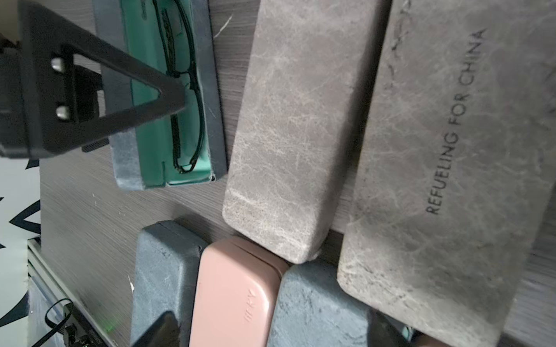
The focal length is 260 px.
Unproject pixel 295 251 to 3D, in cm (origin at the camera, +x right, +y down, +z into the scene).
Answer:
(0.9, 4.0, 14.5)

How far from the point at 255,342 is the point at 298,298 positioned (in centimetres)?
5.0

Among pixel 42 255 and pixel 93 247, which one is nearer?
pixel 93 247

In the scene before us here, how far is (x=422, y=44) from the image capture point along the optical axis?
0.10 metres

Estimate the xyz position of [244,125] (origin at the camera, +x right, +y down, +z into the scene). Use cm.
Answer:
(-2.1, -2.7, 15.9)

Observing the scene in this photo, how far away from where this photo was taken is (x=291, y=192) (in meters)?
0.14

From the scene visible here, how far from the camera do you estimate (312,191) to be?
137 millimetres

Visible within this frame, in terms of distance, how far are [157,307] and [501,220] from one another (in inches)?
9.49

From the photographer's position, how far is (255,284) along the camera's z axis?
0.17 m

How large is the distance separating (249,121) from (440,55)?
98mm

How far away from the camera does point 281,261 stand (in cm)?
18.6

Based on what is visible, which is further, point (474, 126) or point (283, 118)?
point (283, 118)

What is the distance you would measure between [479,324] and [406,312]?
0.085ft

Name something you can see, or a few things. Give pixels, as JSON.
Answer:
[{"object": "black wire spectacles", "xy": [176, 30]}, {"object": "blue-grey glasses case", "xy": [211, 101]}]

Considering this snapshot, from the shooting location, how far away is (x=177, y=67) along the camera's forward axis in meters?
0.22

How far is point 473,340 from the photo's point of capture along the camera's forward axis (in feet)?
0.33

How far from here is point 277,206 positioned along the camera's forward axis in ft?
0.49

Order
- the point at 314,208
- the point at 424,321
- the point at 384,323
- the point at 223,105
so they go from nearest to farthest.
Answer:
the point at 384,323, the point at 424,321, the point at 314,208, the point at 223,105
